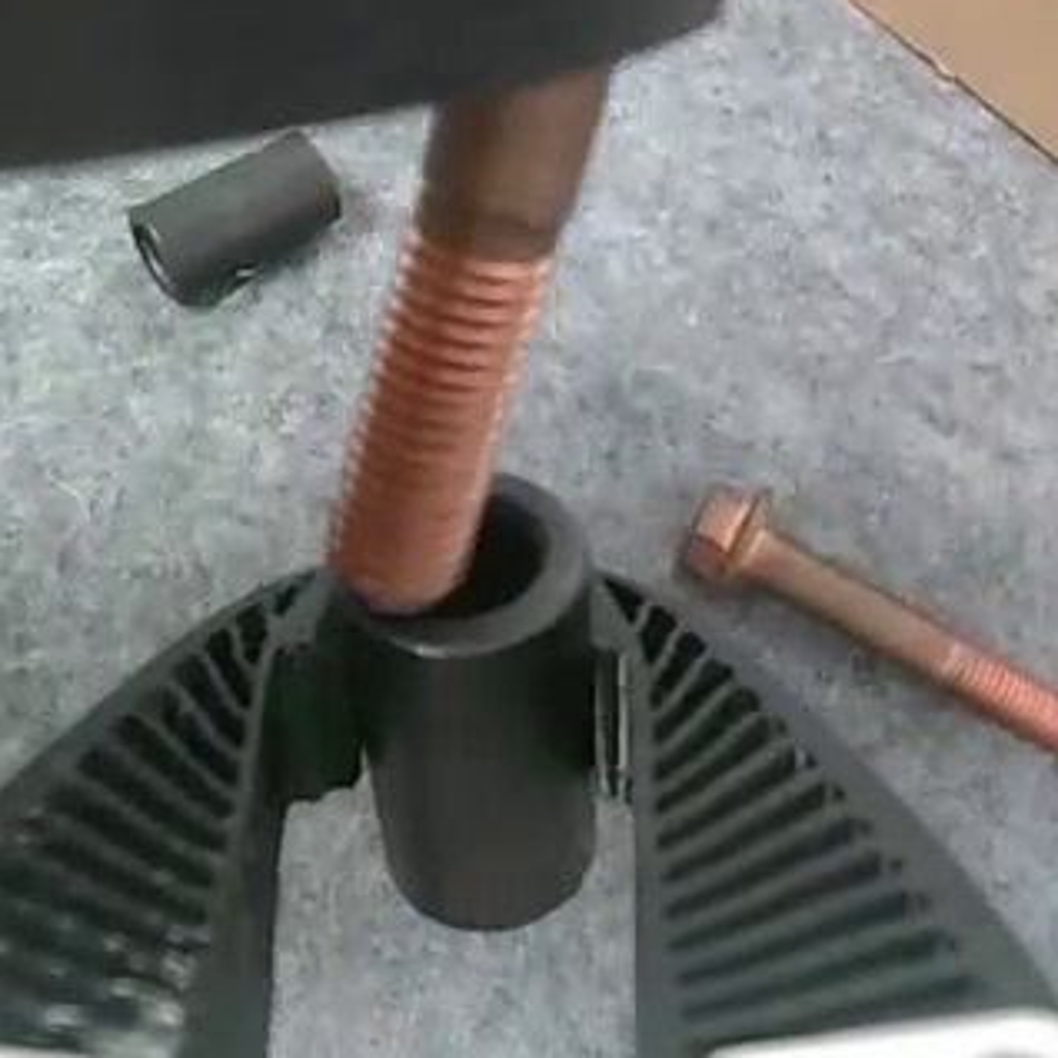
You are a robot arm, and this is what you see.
**Which object lies further away from the lens, the gripped sleeve at (464, 740) or the loose bolt?**
loose bolt

**What's the distance to the loose sleeve at (231, 221) from the camera position (inches)? Roughly is fine. Just the number.**
10

